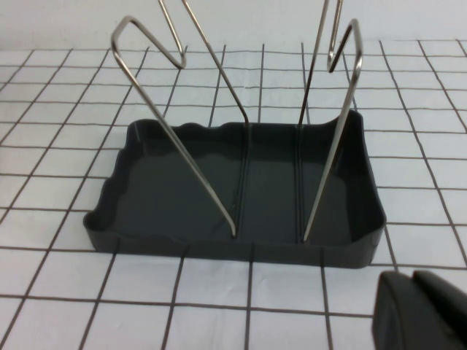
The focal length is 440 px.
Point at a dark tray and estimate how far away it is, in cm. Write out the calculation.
Location: (155, 209)
Edges: (102, 189), (375, 189)
Size in the image = 375 - 102 = 273 px
True size ~ 22.2 cm
Distance from the camera = focal length * true size / size in the image = 440 * 22.2 / 273 = 35.8 cm
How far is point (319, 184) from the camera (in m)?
0.379
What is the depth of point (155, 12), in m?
0.542
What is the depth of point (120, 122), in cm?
44.8
